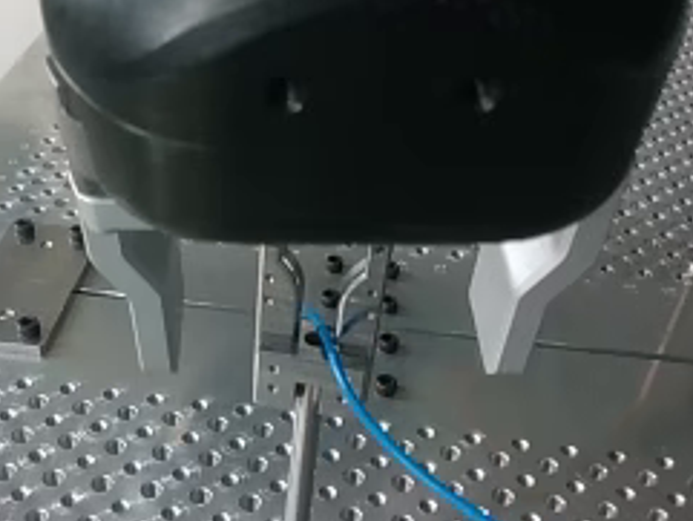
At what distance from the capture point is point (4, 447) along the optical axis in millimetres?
349

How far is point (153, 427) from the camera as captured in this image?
36.6 cm

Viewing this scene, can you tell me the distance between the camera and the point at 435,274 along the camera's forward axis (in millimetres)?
476

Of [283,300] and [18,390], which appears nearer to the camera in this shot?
[283,300]

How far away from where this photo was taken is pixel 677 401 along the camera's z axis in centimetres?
41.3

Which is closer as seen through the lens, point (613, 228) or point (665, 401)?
point (665, 401)

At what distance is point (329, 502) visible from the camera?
34.4 cm

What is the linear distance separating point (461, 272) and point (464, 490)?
153 millimetres

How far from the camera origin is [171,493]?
0.339 m

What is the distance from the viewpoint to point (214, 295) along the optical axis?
1.456 ft

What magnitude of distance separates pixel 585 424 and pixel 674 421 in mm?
41

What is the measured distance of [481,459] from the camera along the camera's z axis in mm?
371

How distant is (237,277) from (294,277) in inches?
9.50

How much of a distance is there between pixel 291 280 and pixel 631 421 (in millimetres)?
236

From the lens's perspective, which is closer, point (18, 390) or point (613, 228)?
point (18, 390)

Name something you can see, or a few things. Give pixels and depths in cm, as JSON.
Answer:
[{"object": "clip", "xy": [288, 329], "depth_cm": 22.8}, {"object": "post", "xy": [300, 502], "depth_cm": 27.1}]

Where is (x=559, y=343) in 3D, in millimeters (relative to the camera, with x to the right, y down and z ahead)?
(104, 41, 439)

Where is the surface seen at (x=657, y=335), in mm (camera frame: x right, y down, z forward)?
(154, 38, 452)
